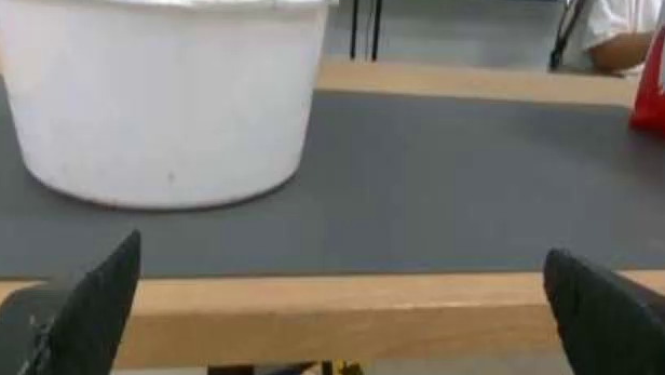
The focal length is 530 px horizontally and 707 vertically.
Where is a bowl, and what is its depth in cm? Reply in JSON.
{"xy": [154, 81], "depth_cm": 27.3}
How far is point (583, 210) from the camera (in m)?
0.381
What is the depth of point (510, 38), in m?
3.180
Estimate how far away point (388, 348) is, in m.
0.269
